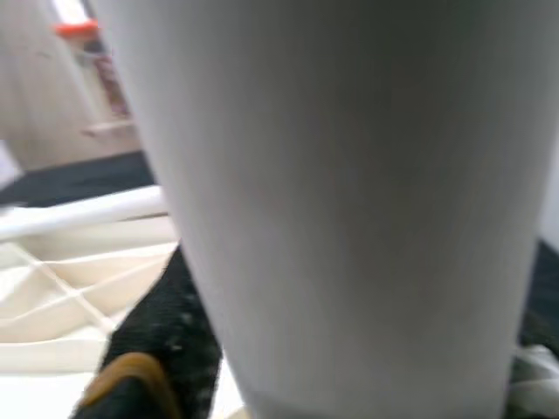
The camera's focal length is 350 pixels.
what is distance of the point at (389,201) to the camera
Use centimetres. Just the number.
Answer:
5.0
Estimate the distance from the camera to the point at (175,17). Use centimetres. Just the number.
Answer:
4.5
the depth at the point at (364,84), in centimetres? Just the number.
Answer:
4.5
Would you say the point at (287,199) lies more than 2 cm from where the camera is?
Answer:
Yes.
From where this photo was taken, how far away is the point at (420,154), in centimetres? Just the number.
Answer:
4.7
